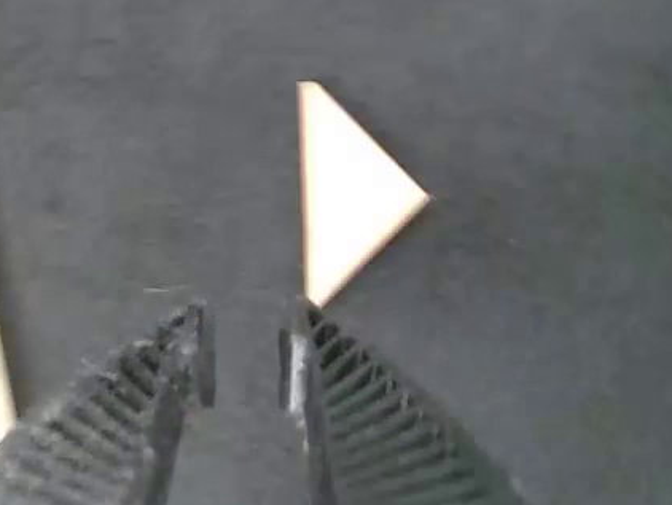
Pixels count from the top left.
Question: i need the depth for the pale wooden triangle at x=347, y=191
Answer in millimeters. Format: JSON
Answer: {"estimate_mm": 158}

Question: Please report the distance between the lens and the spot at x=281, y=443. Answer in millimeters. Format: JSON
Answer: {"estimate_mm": 174}

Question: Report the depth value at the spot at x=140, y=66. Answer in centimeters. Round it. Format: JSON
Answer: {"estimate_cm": 15}

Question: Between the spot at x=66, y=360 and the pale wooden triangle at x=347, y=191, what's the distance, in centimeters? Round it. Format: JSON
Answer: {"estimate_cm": 7}

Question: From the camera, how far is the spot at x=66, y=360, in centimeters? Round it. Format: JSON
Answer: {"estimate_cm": 16}

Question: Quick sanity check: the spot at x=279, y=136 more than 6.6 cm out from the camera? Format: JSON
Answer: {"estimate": true}

